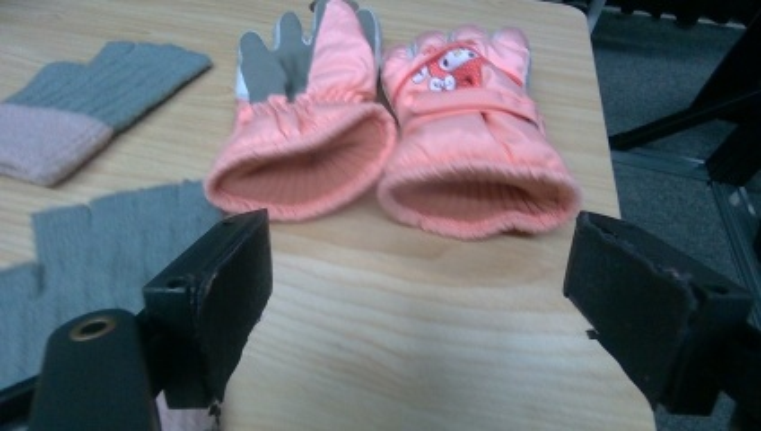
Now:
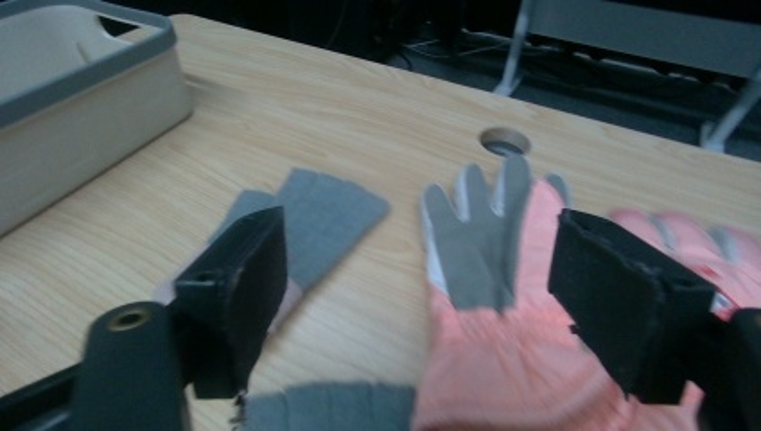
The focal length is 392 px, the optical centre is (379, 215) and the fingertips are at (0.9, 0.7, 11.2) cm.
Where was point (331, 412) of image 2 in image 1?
[136, 208]
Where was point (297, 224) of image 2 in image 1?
[107, 80]
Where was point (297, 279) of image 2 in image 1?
[104, 119]
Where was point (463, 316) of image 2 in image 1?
[256, 105]
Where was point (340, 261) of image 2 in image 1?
[157, 107]
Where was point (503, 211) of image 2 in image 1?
[312, 40]
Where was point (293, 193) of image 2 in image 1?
[105, 59]
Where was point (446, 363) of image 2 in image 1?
[236, 135]
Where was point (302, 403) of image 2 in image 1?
[106, 207]
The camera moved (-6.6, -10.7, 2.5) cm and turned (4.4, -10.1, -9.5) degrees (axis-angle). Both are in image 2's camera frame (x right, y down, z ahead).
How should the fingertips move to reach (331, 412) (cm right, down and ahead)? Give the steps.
Same point in image 1: (136, 208)
Lens distortion: small
Without the rotation = (136, 208) rotated by (-4.4, 10.1, 9.5) degrees = (225, 206)
Disparity in y = 206 - 412 = -206 px
Pixels from centre = 206 - 215 = -9 px
Depth = (focal length * move down - pixels from centre * move ahead) / disparity = (392 * (-10.7) - (-9) * 2.5) / (-206) = (-4194.4 - (-22.5)) / (-206) = -4171.9 / (-206) = 20.3 cm
Right of the camera = (x - centre x) * depth / focal length = (331 - 379) * 20.3 / 392 = -2.5 cm
Down from the camera = (y - centre y) * depth / focal length = (412 - 215) * 20.3 / 392 = 10.2 cm
Offset = (right, down, depth) - fingertips = (-2.5, 10.2, 20.3) - (0.9, 0.7, 11.2) = (-3.4, 9.5, 9.1) cm
Between the fingers? no
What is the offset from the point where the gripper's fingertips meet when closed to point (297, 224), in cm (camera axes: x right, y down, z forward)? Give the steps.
Same point in image 1: (107, 80)
Lens distortion: small
Without the rotation = (107, 80) rotated by (-4.4, 10.1, 9.5) degrees = (224, 91)
Disparity in y = 91 - 224 = -133 px
Pixels from centre = 91 - 215 = -124 px
Depth = (focal length * move down - pixels from centre * move ahead) / disparity = (392 * (-10.7) - (-124) * 2.5) / (-133) = (-4194.4 - (-310)) / (-133) = -3884.4 / (-133) = 29.2 cm
Right of the camera = (x - centre x) * depth / focal length = (297 - 379) * 29.2 / 392 = -6.1 cm
Down from the camera = (y - centre y) * depth / focal length = (224 - 215) * 29.2 / 392 = 0.7 cm
Offset = (right, down, depth) - fingertips = (-6.1, 0.7, 29.2) - (0.9, 0.7, 11.2) = (-7.0, 0.0, 18.0) cm
Between the fingers? no
